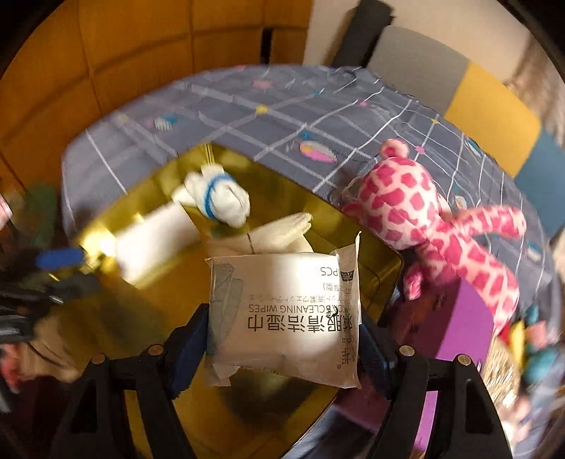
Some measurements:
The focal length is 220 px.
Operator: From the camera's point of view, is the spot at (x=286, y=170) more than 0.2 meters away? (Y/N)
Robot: Y
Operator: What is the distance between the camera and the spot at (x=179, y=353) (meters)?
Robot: 0.07
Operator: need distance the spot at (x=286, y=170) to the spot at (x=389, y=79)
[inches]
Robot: 30
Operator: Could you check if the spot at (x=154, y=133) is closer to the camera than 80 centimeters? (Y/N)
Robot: Y
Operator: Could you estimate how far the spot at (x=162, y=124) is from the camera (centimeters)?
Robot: 35
